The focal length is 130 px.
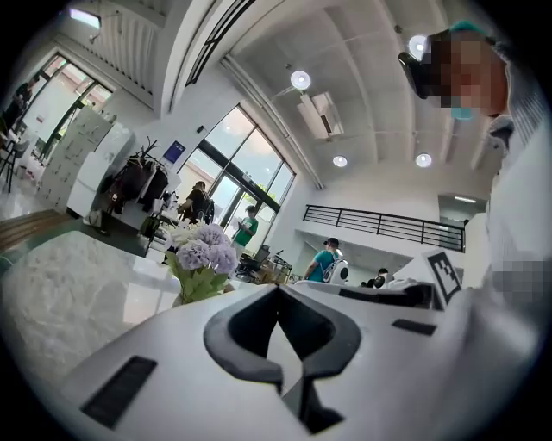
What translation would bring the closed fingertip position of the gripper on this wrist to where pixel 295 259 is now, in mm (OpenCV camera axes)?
(940, 1815, 5846)

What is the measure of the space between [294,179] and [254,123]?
2699 mm

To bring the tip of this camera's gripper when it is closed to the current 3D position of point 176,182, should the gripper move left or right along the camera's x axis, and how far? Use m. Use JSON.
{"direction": "left", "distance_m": 2.055}

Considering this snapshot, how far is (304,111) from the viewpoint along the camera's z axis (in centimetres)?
331.2

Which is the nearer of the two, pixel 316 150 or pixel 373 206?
pixel 373 206

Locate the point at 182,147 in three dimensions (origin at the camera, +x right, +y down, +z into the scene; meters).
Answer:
(-2.050, -1.609, 2.298)

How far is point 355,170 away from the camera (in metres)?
5.113

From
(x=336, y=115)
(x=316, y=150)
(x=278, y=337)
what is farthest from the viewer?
(x=316, y=150)

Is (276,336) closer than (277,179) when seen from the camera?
Yes

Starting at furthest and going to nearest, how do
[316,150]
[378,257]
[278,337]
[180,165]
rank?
[316,150] → [378,257] → [180,165] → [278,337]

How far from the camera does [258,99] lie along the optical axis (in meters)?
3.019

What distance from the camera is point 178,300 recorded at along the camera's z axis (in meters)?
0.349

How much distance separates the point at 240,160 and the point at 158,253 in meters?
3.223

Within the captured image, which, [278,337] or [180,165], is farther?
[180,165]

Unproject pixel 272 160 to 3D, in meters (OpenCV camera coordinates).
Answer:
(-0.118, -2.225, 4.586)

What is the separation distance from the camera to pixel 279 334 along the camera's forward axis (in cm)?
43.4

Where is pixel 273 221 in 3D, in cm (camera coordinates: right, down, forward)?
(-5.7, 6.0, 500.0)

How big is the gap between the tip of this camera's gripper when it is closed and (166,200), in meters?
2.991

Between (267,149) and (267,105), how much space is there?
1500mm

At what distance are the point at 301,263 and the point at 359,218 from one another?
3.282 m

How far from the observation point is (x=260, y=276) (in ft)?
12.225

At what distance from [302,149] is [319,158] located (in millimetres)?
1720

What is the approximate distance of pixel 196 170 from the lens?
290.1 centimetres

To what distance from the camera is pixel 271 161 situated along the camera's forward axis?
4571 millimetres

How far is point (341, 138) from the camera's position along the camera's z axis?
14.271 ft

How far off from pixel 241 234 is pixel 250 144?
2.971 m

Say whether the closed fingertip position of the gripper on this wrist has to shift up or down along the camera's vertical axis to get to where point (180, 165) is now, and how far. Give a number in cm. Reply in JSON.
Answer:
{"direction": "up", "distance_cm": 125.7}
